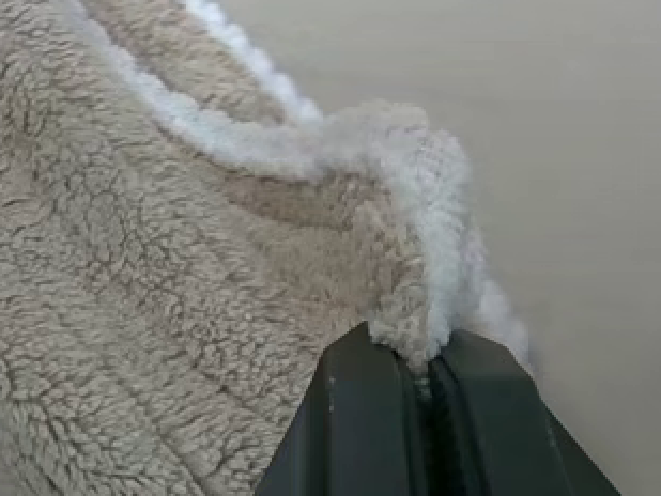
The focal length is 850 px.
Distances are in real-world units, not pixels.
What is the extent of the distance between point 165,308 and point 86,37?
0.188ft

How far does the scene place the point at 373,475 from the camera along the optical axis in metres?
0.067

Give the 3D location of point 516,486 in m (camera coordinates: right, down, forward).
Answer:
(0.015, 0.019, 0.066)

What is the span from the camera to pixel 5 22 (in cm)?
14.2

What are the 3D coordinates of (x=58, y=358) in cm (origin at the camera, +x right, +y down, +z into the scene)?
(-3.6, 1.5, 11.1)

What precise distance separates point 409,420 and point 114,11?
134 mm

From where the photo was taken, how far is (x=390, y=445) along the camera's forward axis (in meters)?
0.070

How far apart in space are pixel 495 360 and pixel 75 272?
0.066 m

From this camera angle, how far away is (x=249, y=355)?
112 mm

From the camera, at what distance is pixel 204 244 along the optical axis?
0.395ft

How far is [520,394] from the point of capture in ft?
0.247

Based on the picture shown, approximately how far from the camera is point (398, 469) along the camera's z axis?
0.068 m

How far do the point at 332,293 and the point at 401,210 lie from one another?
24mm

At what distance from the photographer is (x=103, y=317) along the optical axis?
0.382 ft

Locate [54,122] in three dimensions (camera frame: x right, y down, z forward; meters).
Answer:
(-0.043, -0.019, 0.131)

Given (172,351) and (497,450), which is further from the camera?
(172,351)

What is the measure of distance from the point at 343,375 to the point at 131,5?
0.128 metres

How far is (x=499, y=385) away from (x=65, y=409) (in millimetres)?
58

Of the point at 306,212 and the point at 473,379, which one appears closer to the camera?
the point at 473,379

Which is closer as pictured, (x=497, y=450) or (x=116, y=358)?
(x=497, y=450)

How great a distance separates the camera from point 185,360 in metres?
0.112
